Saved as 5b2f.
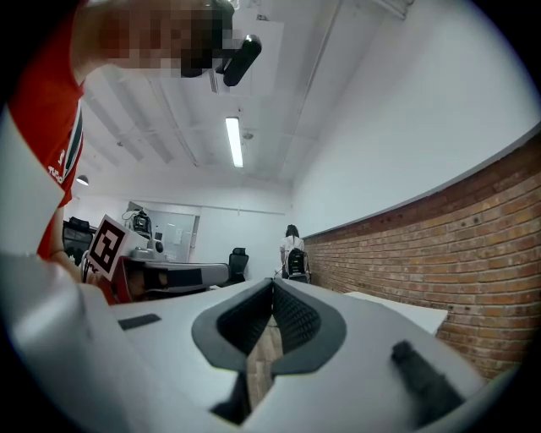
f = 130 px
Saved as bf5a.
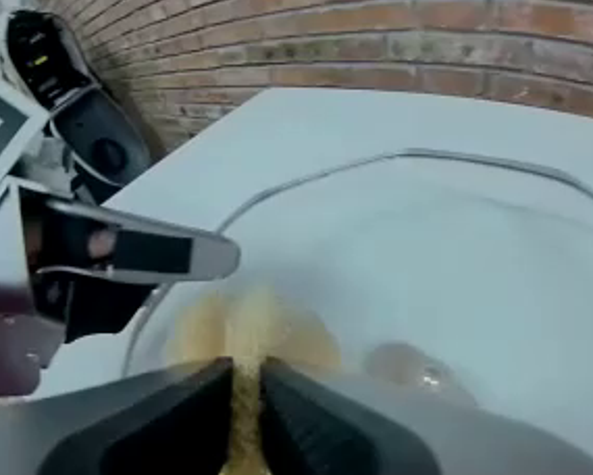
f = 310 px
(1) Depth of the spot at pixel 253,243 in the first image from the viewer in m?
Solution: The spot at pixel 253,243 in the first image sits about 3.13 metres away.
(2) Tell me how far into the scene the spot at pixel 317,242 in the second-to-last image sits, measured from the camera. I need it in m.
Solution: Close to 2.23 metres.
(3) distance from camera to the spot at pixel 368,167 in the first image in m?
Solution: I'd estimate 1.01 metres.
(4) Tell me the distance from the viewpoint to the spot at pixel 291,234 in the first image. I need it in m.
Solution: Roughly 2.44 metres.
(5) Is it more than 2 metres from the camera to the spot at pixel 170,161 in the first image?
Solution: yes
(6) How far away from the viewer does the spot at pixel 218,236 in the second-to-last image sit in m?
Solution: Close to 3.08 metres.
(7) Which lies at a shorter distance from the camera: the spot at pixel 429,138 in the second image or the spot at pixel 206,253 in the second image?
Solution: Closer: the spot at pixel 206,253 in the second image
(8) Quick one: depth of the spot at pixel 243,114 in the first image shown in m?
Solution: It's roughly 2.05 metres from the lens.
